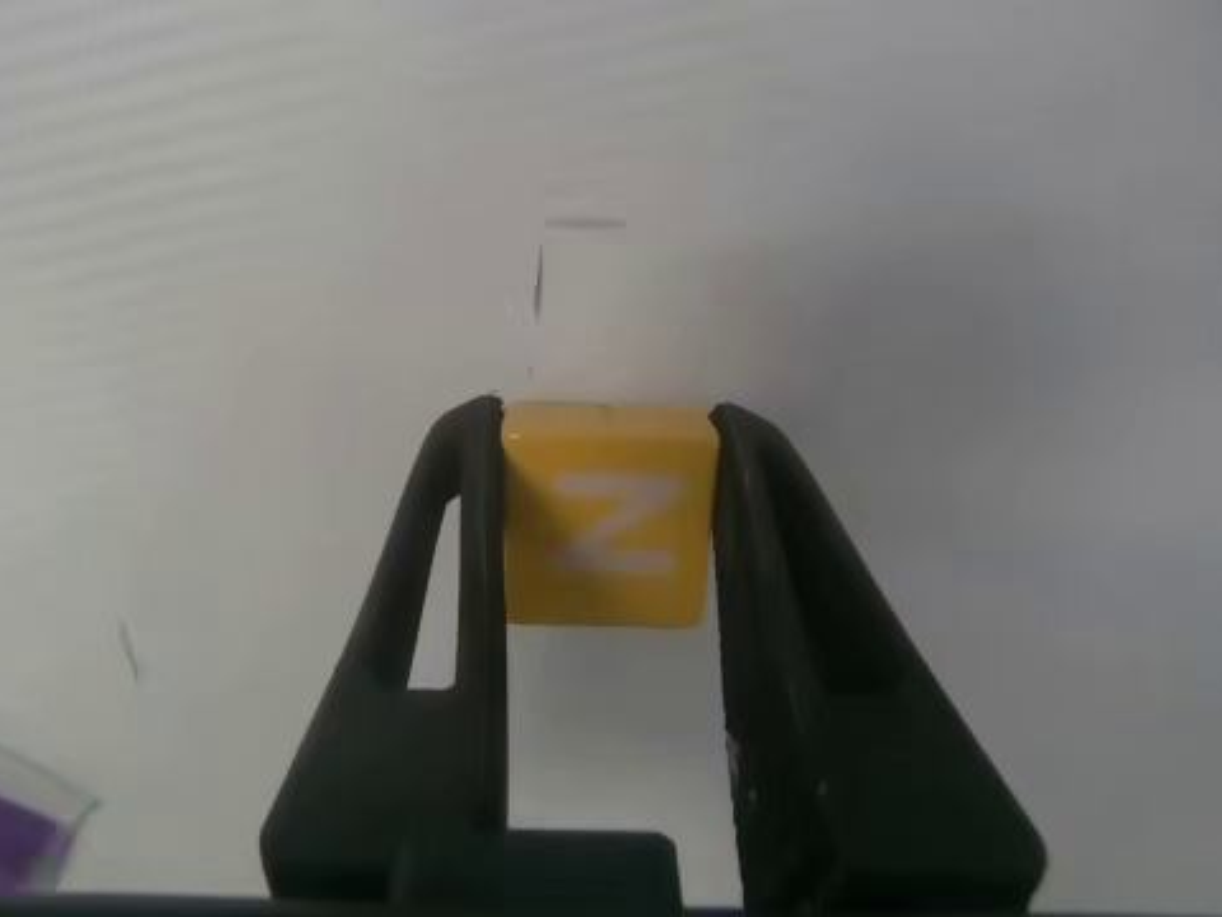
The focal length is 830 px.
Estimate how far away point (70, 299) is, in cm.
14.6
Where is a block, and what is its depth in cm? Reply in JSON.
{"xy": [609, 462], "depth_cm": 11.4}
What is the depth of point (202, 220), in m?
0.140
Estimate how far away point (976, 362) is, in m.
0.146
